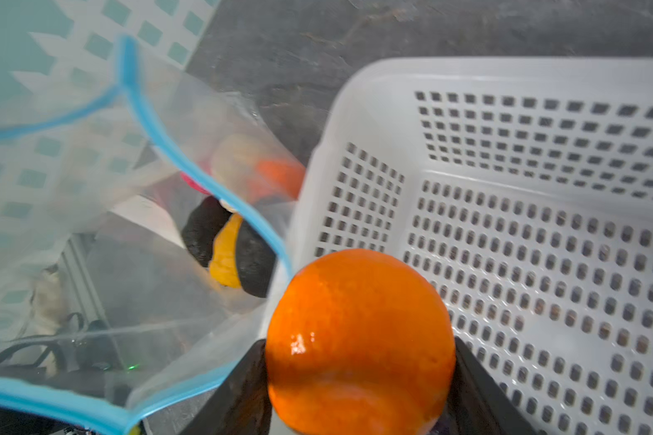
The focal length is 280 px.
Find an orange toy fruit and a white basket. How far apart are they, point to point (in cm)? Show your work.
Orange toy fruit: pixel (358, 338), depth ≈ 7.4 cm
White basket: pixel (561, 184), depth ≈ 20.3 cm
Offset across the image ≈ 15.4 cm
Depth offset = 20.3 − 7.4 = 12.9 cm
Straight-line distance = √(offset across the image² + depth offset²) = √(15.4² + 12.9²) = 20.1 cm
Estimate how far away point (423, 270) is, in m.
0.25
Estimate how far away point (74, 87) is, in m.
0.46
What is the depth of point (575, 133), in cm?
15.9
